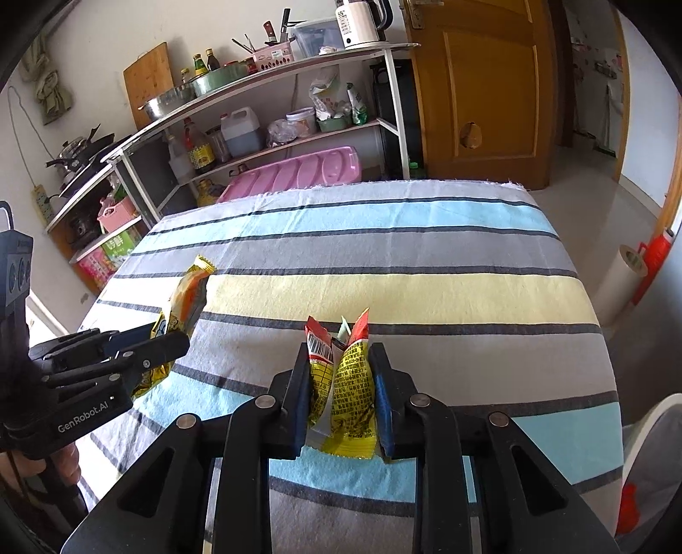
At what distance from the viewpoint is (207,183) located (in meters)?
1.111

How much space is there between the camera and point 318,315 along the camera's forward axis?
178 millimetres

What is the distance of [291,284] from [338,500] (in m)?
0.156

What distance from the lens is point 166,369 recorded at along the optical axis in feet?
0.460

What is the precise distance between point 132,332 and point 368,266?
0.186 meters

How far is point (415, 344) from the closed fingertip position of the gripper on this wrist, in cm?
4.7

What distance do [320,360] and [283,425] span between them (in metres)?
0.038

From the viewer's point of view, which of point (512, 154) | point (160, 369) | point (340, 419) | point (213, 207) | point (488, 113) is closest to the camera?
point (340, 419)

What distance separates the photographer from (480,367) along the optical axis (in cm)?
12.6

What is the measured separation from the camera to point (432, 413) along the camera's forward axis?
0.225ft

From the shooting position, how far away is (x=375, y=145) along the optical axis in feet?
3.648

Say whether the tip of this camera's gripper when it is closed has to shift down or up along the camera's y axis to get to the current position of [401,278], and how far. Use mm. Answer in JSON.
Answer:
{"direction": "up", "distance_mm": 42}

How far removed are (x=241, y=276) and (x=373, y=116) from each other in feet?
3.645

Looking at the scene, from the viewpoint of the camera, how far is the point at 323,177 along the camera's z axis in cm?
78.7

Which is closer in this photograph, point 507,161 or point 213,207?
point 213,207

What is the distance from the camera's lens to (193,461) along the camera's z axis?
0.165ft

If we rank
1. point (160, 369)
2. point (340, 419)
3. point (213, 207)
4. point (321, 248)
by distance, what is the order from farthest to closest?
point (213, 207) > point (321, 248) > point (160, 369) > point (340, 419)

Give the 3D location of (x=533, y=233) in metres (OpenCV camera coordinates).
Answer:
(0.174, -0.048, 0.185)

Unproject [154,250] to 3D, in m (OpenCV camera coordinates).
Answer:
(-0.277, -0.054, 0.322)

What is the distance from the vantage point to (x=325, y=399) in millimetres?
96

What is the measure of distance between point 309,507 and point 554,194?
1.653 meters

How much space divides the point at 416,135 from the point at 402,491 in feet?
3.682

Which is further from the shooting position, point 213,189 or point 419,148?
point 213,189

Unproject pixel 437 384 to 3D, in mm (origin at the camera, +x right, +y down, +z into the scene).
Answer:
(52, 52, 127)

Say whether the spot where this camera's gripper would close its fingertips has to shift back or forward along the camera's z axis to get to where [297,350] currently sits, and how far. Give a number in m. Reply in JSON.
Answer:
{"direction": "forward", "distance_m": 0.032}

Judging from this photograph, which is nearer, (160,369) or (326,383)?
(326,383)

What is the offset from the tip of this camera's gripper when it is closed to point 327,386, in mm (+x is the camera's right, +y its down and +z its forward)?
(-6, 3, -31)
